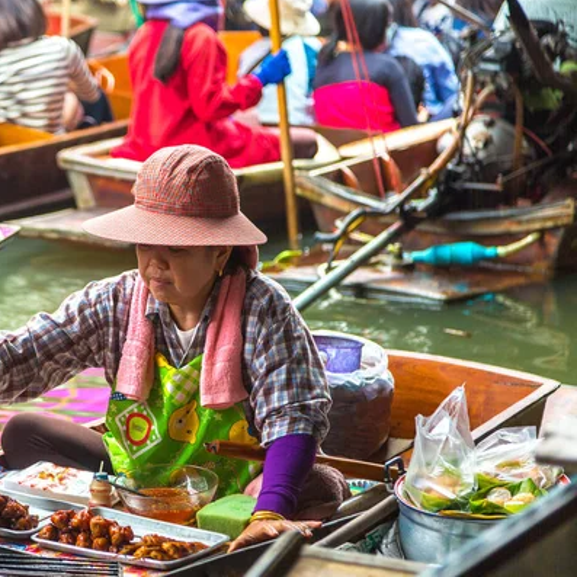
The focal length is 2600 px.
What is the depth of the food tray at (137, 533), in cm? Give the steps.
Edges: (45, 522), (215, 553)
True size ≈ 34.1 cm
Apparent size = √((215 − 45)² + (553 − 522)²) = 173 px
Depth = focal length × true size ÷ apparent size = 2600 × 34.1 ÷ 173 = 512.5 cm
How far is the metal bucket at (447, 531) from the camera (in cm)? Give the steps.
Edges: (397, 480), (494, 525)
True size ≈ 20.4 cm
Apparent size = √((494 − 397)² + (525 − 480)²) = 107 px
Depth = focal length × true size ÷ apparent size = 2600 × 20.4 ÷ 107 = 495.7 cm
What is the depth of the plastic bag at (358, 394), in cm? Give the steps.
Edges: (351, 334), (361, 459)
True size ≈ 32.2 cm
Apparent size = √((361 − 351)² + (459 − 334)²) = 125 px
Depth = focal length × true size ÷ apparent size = 2600 × 32.2 ÷ 125 = 669.8 cm
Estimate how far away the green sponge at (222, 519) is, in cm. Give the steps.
Edges: (197, 512), (244, 529)
True size ≈ 10.0 cm
Apparent size = √((244 − 197)² + (529 − 512)²) = 50 px
Depth = focal length × true size ÷ apparent size = 2600 × 10.0 ÷ 50 = 520.0 cm
